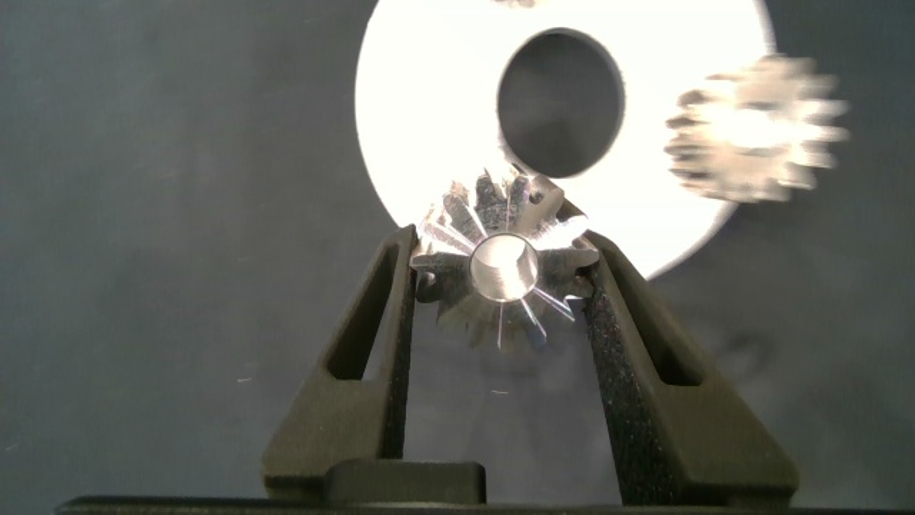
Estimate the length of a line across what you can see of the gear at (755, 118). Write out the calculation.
Real span: about 4.4 cm
Endpoints: (755, 63), (755, 200)
Span in pixels = 200 - 63 = 137 px
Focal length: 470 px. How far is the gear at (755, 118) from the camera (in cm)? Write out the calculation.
Distance = focal length * real span / span in pixels = 470 * 4.4 / 137 = 15.1 cm
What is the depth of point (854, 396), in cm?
19.1
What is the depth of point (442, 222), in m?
0.10
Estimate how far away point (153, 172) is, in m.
0.18
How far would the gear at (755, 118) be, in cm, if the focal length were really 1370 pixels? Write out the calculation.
Distance = focal length * real span / span in pixels = 1370 * 4.4 / 137 = 44.0 cm
